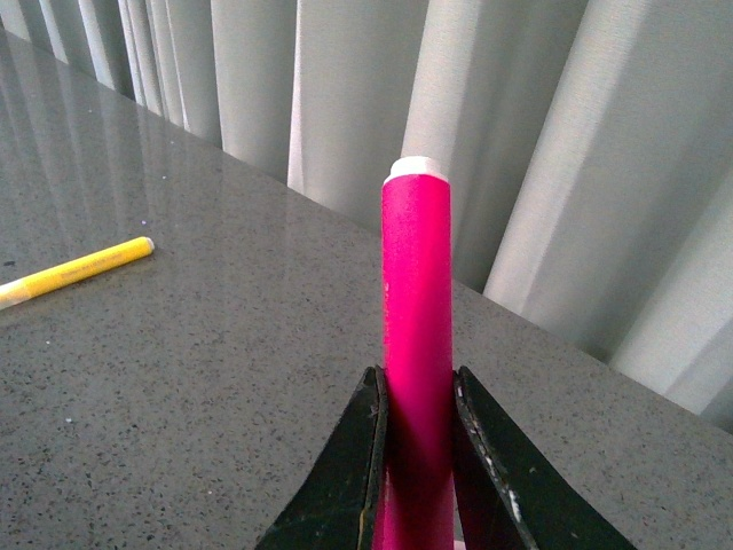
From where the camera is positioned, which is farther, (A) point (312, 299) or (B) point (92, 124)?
(B) point (92, 124)

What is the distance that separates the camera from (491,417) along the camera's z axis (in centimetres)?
8.1

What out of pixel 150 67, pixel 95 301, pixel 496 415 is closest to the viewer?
pixel 496 415

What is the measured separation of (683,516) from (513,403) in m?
0.111

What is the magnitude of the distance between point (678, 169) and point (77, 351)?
1.430 feet

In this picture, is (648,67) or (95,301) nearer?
(648,67)

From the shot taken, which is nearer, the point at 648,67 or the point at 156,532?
the point at 156,532

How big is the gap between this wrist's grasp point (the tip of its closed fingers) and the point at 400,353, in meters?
0.013

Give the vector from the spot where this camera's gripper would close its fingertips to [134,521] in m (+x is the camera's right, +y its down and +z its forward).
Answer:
(-0.123, 0.097, 0.123)

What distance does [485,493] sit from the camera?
2.63 inches

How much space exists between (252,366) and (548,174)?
0.832 feet

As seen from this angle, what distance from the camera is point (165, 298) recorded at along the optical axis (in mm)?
361

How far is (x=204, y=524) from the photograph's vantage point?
8.90 inches

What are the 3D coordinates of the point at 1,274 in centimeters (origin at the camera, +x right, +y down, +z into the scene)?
(-29.2, -0.5, 36.1)

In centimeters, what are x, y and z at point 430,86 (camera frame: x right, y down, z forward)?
(5.2, -15.9, 37.2)

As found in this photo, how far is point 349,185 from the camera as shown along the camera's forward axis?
0.506 m

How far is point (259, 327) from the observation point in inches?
13.73

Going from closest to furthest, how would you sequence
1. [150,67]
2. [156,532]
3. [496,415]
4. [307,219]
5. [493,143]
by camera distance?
1. [496,415]
2. [156,532]
3. [493,143]
4. [307,219]
5. [150,67]

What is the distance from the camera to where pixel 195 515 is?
0.752ft

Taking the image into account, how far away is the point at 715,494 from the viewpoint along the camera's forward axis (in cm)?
27.9

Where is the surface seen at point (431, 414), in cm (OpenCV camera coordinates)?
(1.2, 2.6, 8.7)

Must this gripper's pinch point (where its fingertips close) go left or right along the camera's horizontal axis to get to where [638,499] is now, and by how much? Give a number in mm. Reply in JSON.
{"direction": "right", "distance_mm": 154}

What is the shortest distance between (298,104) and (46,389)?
332mm

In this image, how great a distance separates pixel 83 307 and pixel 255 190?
0.790 ft

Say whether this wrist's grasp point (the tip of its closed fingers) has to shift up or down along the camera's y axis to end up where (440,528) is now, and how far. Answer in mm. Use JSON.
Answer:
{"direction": "down", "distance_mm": 25}

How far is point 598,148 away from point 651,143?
0.037m

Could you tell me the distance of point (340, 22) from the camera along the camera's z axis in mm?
401
